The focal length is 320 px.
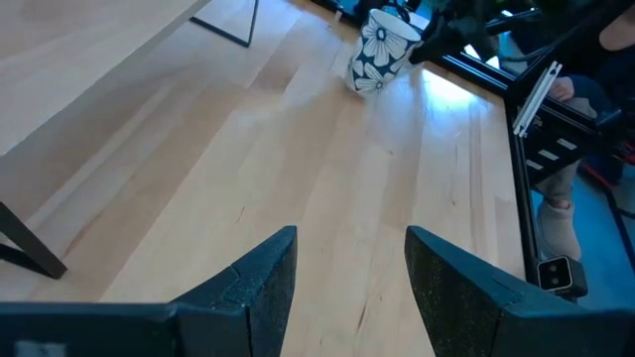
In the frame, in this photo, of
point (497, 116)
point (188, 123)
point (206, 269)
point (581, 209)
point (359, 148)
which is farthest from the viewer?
point (581, 209)

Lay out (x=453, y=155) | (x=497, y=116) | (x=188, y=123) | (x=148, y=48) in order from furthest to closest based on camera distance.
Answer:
(x=497, y=116)
(x=453, y=155)
(x=188, y=123)
(x=148, y=48)

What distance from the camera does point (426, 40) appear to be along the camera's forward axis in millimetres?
481

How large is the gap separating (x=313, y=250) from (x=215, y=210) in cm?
11.8

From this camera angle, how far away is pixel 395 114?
21.99 inches

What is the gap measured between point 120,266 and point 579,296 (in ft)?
1.745

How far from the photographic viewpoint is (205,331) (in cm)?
4.2

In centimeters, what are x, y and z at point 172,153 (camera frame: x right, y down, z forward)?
(-17.4, -3.4, 37.6)

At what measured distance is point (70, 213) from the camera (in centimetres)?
30.6

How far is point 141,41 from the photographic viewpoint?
0.251 metres

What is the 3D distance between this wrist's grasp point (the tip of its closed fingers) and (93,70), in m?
0.226

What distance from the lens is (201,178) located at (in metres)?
0.372

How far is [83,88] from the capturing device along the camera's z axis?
0.213 m

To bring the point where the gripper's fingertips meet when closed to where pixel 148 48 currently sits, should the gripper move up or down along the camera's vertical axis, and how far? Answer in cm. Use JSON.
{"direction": "up", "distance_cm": 12.8}

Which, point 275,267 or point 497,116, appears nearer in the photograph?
point 275,267

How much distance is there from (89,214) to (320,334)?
25.8 centimetres

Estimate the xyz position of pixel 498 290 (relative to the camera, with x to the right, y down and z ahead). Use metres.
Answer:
(0.036, 0.022, 0.064)

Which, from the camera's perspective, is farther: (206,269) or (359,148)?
(359,148)

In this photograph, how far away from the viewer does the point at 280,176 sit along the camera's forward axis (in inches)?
16.16

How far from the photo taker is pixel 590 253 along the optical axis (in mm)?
1963

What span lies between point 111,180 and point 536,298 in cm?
38.0

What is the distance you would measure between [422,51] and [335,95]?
14.7cm

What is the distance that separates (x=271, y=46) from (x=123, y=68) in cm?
34.4

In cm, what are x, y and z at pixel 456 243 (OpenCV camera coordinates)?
(19.2, 8.6, 44.9)

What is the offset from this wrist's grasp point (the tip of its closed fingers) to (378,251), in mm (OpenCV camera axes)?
(62, 67, 289)

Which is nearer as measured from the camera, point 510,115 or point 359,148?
point 359,148

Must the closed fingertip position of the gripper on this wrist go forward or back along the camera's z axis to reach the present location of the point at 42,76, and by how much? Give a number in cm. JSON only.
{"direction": "forward", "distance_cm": 9.8}
